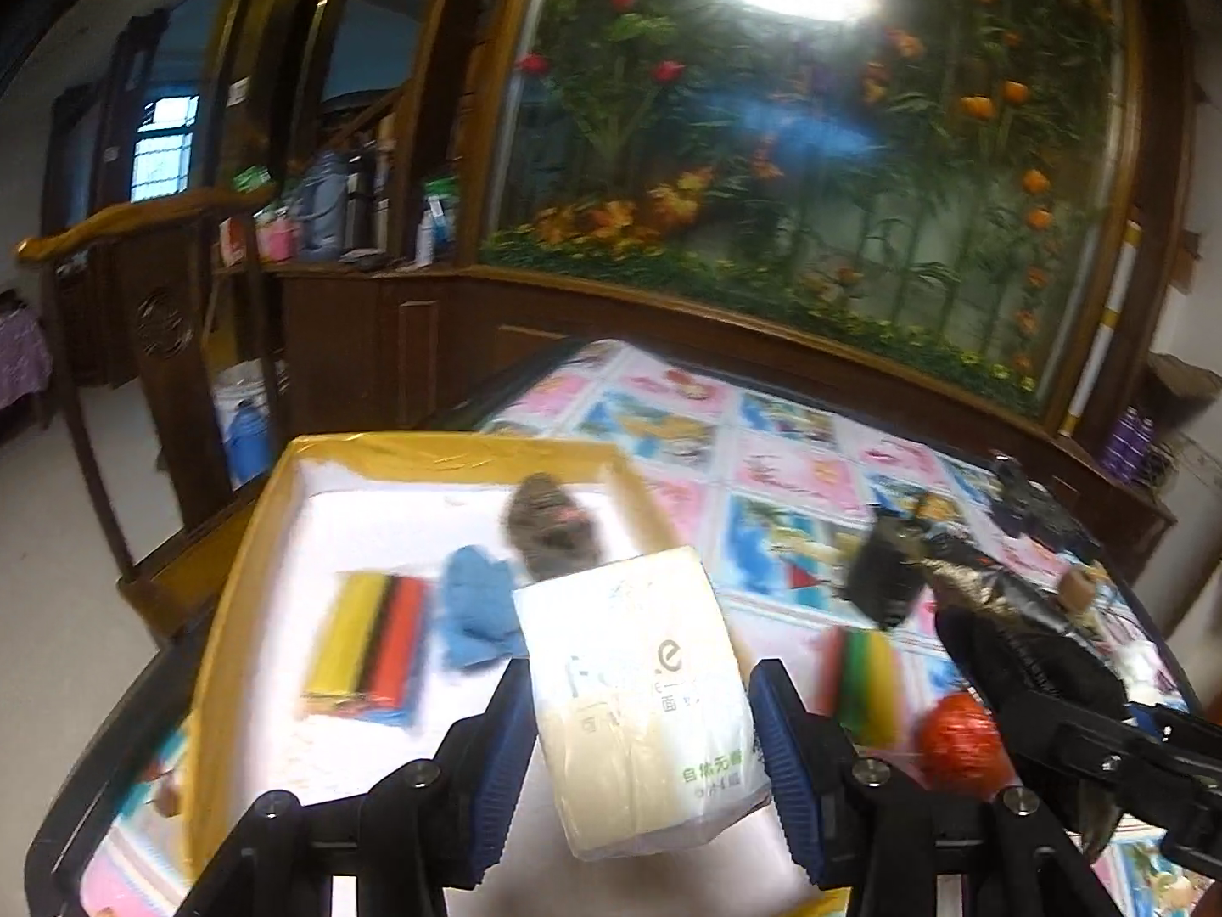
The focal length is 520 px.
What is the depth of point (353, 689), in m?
0.19
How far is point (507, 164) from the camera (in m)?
1.19
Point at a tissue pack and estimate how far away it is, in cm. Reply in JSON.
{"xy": [640, 707], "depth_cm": 10.7}
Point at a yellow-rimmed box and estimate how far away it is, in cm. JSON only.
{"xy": [248, 558], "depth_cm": 20.0}
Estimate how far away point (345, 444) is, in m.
0.29
